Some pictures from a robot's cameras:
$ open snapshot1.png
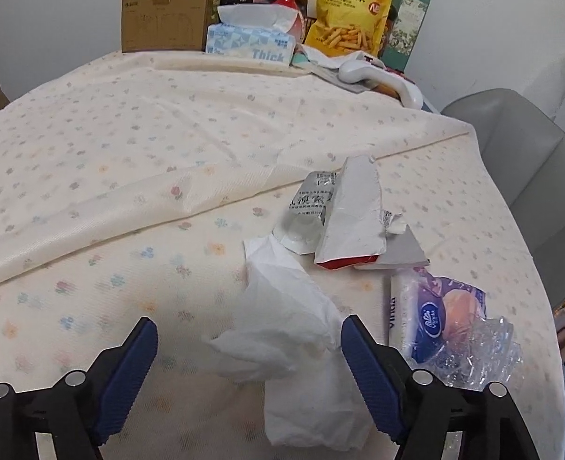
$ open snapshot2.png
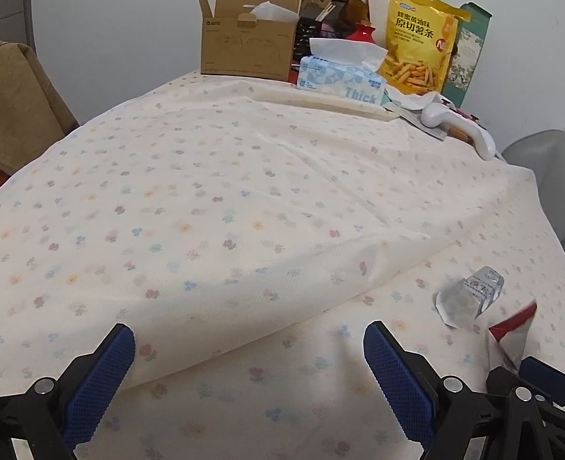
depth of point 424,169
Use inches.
Depth: 11.6in.
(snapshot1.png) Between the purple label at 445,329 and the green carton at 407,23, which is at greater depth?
The green carton, I'd say.
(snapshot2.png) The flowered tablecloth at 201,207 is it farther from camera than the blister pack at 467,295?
Yes
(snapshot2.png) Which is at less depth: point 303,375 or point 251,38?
Pretty sure it's point 303,375.
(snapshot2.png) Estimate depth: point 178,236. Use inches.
About 7.0in.
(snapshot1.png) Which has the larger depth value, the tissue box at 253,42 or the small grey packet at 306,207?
It's the tissue box.
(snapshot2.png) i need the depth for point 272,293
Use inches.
Somewhere near 5.4in.
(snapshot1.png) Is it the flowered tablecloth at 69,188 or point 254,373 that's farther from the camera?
Looks like the flowered tablecloth at 69,188.
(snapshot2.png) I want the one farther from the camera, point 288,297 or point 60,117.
It's point 60,117.
